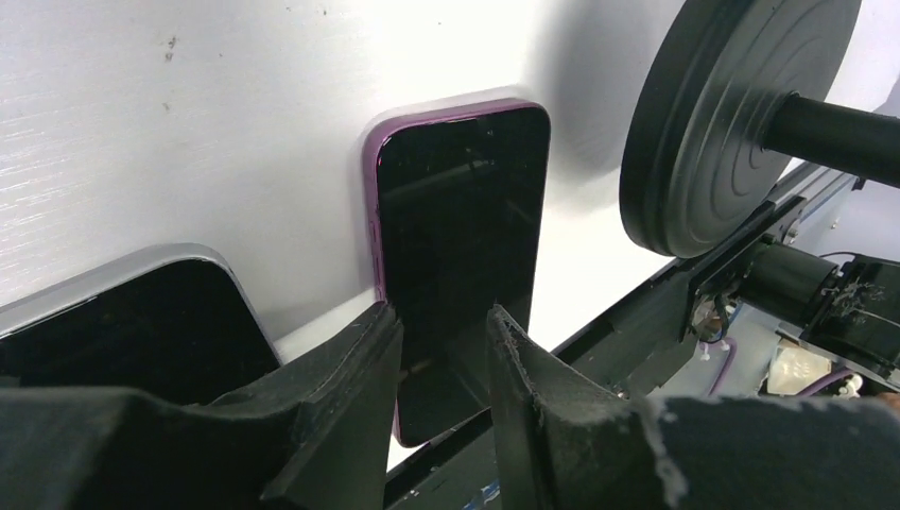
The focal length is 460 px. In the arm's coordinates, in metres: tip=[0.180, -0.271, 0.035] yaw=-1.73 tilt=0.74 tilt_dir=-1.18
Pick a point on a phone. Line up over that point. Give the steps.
Phone: pixel (454, 162)
Where the gripper would land: (406, 282)
Gap right in the image ≈ 0.020 m
Gap up in the image ≈ 0.041 m
Image right, in the arm's axes = (cos(yaw), sin(yaw)) = (cos(-1.73), sin(-1.73)) = (-0.159, -0.987)
Image up, in the arm's axes = (-sin(yaw), cos(yaw)) = (0.987, -0.159)
Move = gap right × image right + gap up × image up = 0.020 × (-0.159, -0.987) + 0.041 × (0.987, -0.159) = (0.037, -0.026) m
Target = tip + move = (0.180, -0.271) + (0.037, -0.026) = (0.217, -0.297) m
Length of the move = √(0.037² + (-0.026)²) = 0.045 m
Lined up already (within 0.02 m)? 0.045 ≥ 0.02, so no
